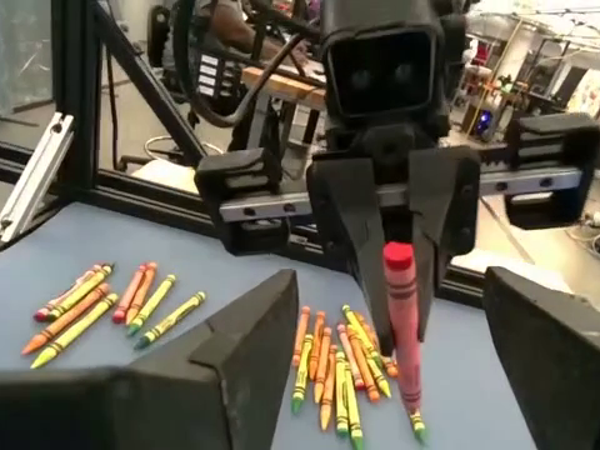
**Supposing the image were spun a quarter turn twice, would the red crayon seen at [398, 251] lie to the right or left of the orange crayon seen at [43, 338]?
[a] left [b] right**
[a]

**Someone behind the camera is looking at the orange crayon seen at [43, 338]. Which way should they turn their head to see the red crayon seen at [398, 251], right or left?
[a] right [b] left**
[a]

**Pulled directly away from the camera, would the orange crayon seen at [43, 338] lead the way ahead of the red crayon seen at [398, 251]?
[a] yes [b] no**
[a]

